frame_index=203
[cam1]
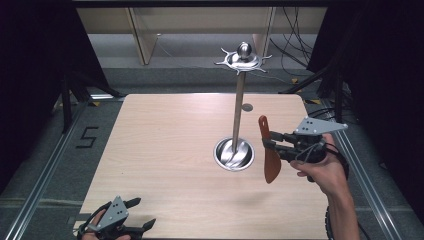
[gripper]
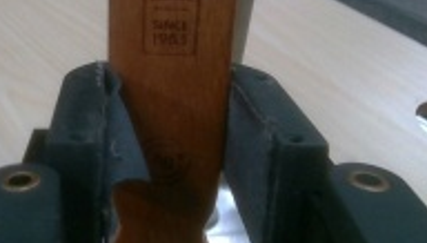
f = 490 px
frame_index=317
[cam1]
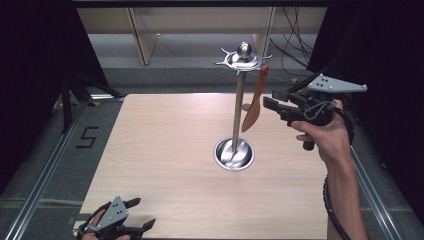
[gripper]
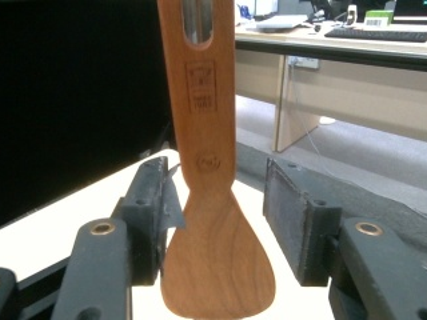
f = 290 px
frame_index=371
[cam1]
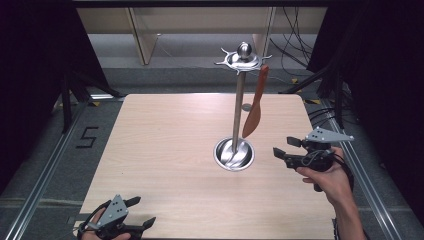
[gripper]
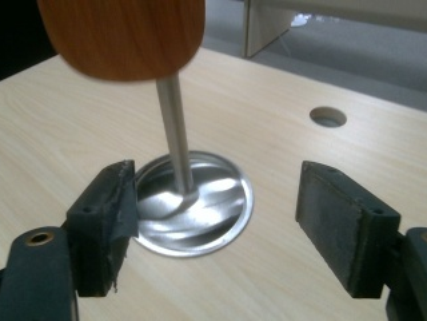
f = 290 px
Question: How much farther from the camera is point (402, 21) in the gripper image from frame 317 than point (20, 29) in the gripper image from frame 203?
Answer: 46.7 inches.

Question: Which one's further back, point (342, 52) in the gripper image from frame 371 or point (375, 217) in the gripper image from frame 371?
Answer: Point (342, 52) in the gripper image from frame 371.

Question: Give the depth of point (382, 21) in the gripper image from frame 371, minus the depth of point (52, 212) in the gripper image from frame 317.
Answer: 31.3 inches.

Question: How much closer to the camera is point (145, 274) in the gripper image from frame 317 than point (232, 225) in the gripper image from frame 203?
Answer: 10.8 inches.

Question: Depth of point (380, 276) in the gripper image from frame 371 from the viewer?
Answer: Approx. 2.9 inches.

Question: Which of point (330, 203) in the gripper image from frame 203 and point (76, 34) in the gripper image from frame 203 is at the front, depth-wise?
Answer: Point (330, 203) in the gripper image from frame 203.

